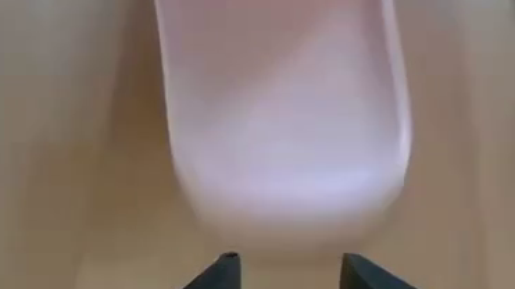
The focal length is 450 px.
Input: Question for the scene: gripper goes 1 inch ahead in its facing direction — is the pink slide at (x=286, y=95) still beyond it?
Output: yes
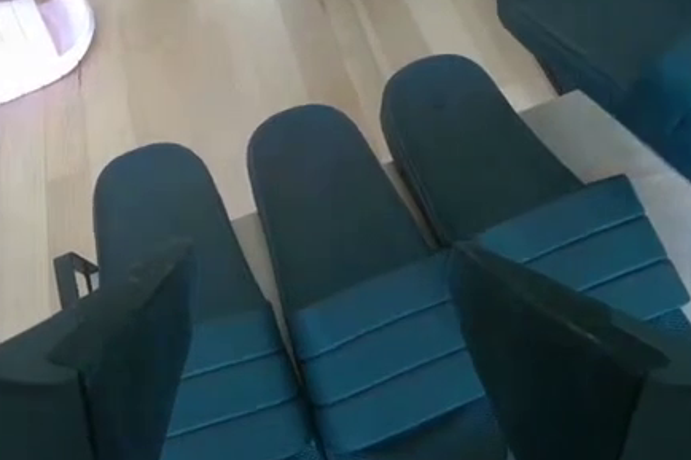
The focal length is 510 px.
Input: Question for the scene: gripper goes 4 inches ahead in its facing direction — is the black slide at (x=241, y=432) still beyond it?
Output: no
